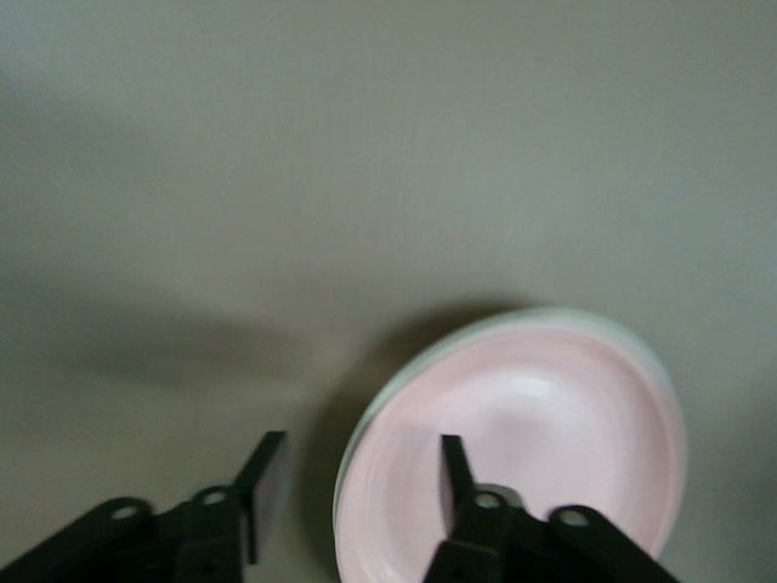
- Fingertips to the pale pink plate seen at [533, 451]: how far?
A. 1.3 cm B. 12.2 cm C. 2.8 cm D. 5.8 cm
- B. 12.2 cm
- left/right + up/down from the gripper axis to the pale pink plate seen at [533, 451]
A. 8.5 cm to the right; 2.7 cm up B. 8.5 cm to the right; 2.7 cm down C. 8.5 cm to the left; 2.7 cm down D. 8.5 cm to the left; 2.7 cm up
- B. 8.5 cm to the right; 2.7 cm down
